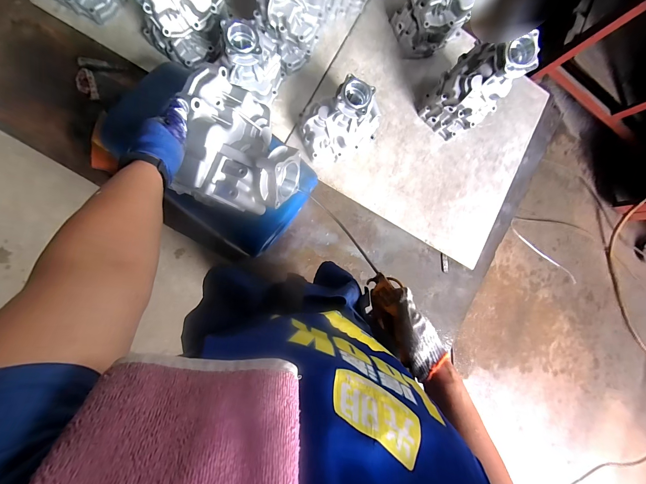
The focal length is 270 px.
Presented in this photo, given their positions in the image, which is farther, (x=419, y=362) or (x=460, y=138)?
(x=460, y=138)

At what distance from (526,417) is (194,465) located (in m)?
2.059

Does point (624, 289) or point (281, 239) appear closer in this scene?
point (281, 239)

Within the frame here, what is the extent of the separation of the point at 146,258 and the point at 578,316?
7.061 ft

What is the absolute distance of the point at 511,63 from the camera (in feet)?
2.268

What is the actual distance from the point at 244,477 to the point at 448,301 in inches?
38.95

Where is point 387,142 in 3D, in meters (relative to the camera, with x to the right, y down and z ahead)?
(0.225, -0.348, 0.963)

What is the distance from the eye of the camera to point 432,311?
948 millimetres

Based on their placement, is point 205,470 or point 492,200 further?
point 492,200

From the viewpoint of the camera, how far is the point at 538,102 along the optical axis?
107.1 cm

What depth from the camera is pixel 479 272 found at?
1.004m

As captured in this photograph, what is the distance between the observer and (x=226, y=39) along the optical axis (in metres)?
0.678

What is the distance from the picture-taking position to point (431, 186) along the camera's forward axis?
0.978 metres

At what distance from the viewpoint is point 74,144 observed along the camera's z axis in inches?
31.08

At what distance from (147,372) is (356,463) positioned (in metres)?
0.118

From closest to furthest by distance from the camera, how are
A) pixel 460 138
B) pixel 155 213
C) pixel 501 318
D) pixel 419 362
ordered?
pixel 155 213 < pixel 419 362 < pixel 460 138 < pixel 501 318

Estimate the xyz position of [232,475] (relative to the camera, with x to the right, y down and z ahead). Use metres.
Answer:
(-0.036, 0.092, 0.109)

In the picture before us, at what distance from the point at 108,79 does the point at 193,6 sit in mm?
333

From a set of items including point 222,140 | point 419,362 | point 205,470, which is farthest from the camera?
point 222,140

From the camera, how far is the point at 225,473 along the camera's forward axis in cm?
10.8

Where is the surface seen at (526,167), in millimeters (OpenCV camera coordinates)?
(799, -291, 1081)

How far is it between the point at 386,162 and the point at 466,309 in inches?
23.59

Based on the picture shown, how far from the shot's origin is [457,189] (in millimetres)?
996
